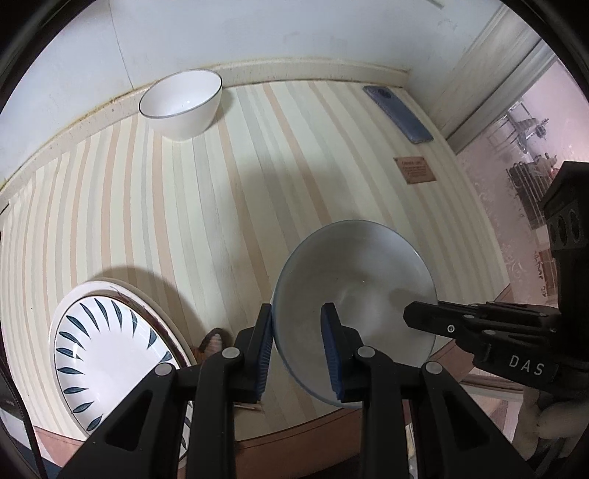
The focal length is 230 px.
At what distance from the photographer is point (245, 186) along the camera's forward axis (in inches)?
9.37

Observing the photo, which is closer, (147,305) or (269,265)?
(147,305)

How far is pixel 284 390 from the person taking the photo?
192 millimetres

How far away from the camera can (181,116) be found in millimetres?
197

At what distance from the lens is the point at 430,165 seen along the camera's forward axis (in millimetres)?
310

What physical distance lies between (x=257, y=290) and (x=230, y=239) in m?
0.06

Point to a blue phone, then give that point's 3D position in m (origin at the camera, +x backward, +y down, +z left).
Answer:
[398,114], at (-0.314, -0.236, -0.176)

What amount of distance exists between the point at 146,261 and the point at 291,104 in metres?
0.28

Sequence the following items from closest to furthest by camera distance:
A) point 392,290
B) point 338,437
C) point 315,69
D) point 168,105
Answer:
point 392,290 < point 338,437 < point 168,105 < point 315,69

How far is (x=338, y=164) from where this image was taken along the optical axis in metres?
0.27

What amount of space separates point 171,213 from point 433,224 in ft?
1.10

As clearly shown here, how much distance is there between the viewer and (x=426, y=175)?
0.978 ft

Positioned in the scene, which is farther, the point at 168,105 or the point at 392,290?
the point at 168,105

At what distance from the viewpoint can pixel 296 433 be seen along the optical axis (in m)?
0.18

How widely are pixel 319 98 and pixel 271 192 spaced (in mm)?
196

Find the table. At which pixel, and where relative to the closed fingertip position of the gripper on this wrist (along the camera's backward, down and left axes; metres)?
[221,206], offset (-0.097, -0.081, 0.079)

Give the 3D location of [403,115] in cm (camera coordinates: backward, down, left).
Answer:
(-31.9, -24.0, -19.0)

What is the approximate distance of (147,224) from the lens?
0.21 m

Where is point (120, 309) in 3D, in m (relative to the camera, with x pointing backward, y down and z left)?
(-0.147, 0.050, 0.151)
